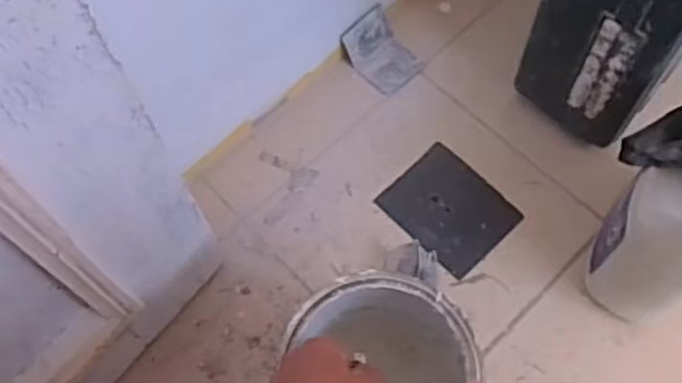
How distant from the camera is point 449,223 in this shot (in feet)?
2.818

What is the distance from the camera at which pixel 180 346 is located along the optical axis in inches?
30.37

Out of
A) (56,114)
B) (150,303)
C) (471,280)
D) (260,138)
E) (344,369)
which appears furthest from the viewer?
(260,138)

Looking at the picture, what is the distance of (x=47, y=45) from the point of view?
16.40 inches

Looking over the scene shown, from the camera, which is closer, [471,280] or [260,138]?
[471,280]

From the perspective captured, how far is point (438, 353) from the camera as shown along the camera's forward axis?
71.5 centimetres

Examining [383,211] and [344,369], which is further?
[383,211]

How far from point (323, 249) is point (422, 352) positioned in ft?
0.623

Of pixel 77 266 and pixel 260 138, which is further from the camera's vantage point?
pixel 260 138

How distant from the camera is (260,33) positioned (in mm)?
786

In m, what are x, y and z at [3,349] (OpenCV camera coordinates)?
(-0.284, 0.133, 0.598)

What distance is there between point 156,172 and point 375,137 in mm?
368

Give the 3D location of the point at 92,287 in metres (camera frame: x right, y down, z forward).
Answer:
(-0.215, 0.083, 0.614)

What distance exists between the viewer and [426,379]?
711 mm

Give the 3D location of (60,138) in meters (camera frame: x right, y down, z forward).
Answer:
(-0.190, -0.036, 0.483)

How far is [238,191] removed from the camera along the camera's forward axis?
0.866 metres

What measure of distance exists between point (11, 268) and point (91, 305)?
9.8 cm

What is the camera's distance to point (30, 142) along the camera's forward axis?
462 millimetres

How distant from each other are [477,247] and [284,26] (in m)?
0.342

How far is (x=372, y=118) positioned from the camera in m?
0.922

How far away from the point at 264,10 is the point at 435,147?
11.04 inches

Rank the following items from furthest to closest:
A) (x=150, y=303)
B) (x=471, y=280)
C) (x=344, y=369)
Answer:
(x=471, y=280), (x=150, y=303), (x=344, y=369)

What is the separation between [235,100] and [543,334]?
0.441 metres
